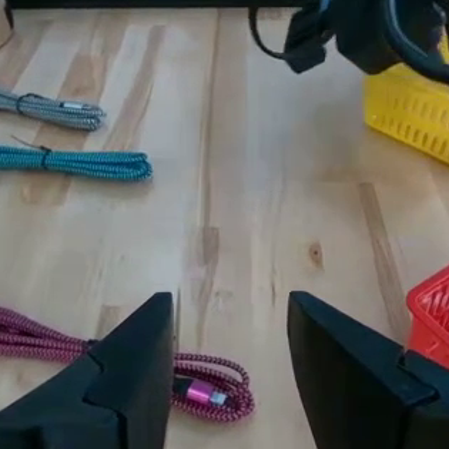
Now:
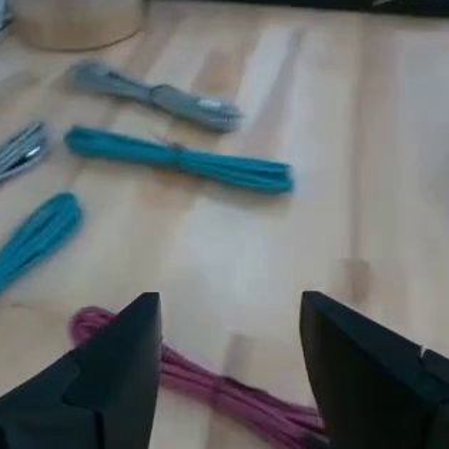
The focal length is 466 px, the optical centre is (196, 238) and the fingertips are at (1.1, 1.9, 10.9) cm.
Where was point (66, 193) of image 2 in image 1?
out of view
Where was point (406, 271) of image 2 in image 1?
[250, 230]
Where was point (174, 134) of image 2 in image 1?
[42, 138]
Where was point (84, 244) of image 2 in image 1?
out of view
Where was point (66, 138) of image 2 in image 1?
out of view
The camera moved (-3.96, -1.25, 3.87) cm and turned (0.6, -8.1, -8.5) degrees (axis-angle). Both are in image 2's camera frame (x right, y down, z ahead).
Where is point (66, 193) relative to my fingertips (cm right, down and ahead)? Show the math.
Match in image 1: out of view, so can't triangulate
Depth by eye ≈ 29.0 cm
Right of the camera = (x - centre x) * depth / focal length = (66 - 196) * 29.0 / 466 = -8.1 cm
Down from the camera = (y - centre y) * depth / focal length = (193 - 238) * 29.0 / 466 = -2.8 cm
Offset = (right, down, depth) - fingertips = (-8.1, -2.8, 29.0) - (1.1, 1.9, 10.9) = (-9.2, -4.7, 18.1) cm
Between the fingers? no
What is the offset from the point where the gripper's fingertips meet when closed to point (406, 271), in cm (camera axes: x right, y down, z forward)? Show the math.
Match in image 1: (250, 230)
Lens distortion: small
With the camera's turn undone = (250, 230) rotated by (-0.6, 8.1, 8.5) degrees = (318, 248)
Parallax in x = 318 - 406 = -88 px
Pixels from centre = 318 - 196 = 122 px
Depth = (focal length * move right - pixels from centre * move ahead) / parallax = (466 * (-3.96) - 122 * 3.87) / (-88) = (-1845.36 - 472.14) / (-88) = -2317.5 / (-88) = 26.3 cm
Right of the camera = (x - centre x) * depth / focal length = (406 - 196) * 26.3 / 466 = 11.9 cm
Down from the camera = (y - centre y) * depth / focal length = (271 - 238) * 26.3 / 466 = 1.9 cm
Offset = (right, down, depth) - fingertips = (11.9, 1.9, 26.3) - (1.1, 1.9, 10.9) = (10.8, 0.0, 15.4) cm
Between the fingers? no
